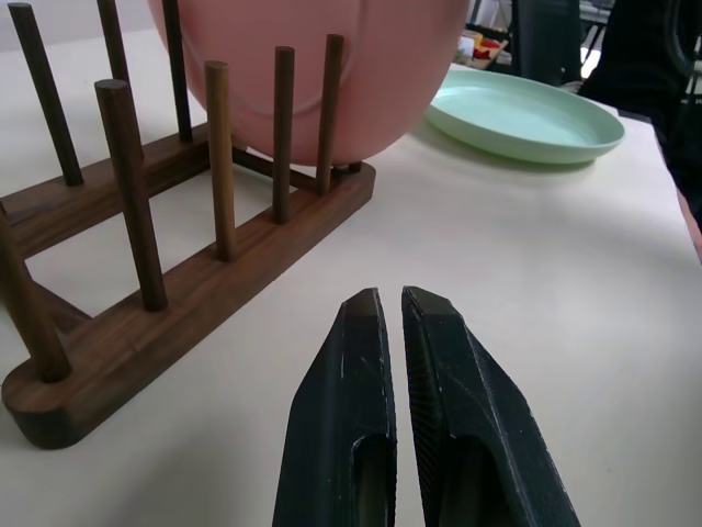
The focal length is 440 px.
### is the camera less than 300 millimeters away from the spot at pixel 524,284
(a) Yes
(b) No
(a) Yes

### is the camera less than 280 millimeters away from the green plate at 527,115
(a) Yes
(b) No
(b) No

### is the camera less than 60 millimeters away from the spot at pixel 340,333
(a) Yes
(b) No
(b) No

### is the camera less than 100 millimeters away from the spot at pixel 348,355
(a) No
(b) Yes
(b) Yes

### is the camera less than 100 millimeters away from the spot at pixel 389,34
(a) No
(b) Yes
(a) No

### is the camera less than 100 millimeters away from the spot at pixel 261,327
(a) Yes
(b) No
(b) No

